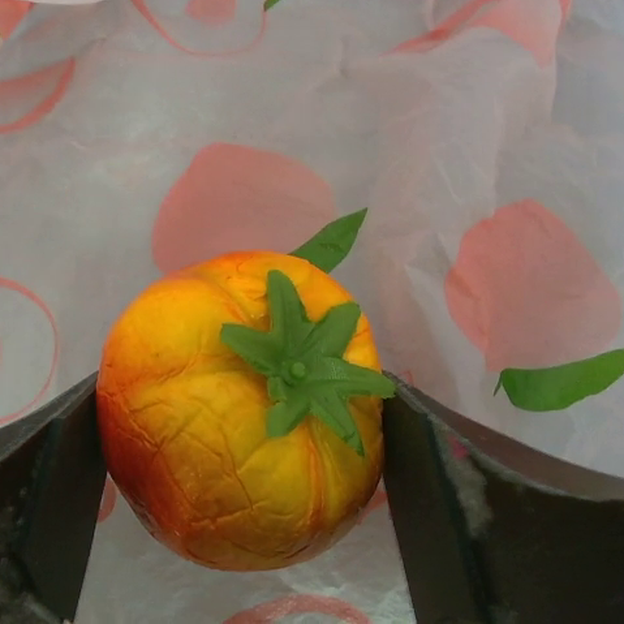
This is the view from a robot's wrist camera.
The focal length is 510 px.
Question: Judging by the image, how wide do you think the red round fruit at pixel (x=215, y=391) is (mm)? Format: JSON
Answer: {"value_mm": 68}

